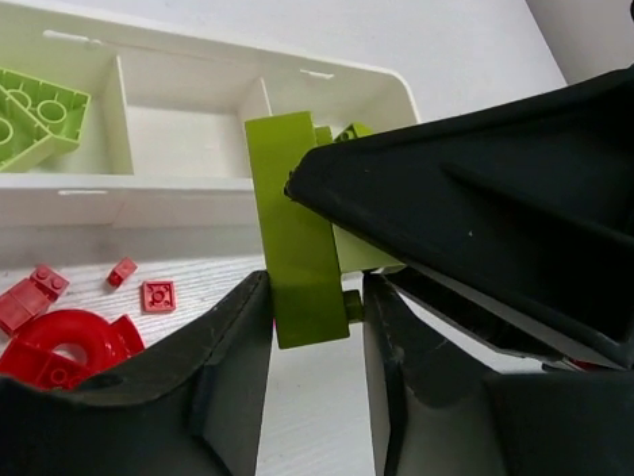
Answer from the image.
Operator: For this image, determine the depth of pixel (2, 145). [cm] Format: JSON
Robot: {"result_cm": 22.7}
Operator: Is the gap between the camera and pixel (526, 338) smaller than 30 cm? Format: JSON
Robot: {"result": true}
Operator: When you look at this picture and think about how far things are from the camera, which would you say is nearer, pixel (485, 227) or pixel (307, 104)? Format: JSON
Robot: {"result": "pixel (485, 227)"}
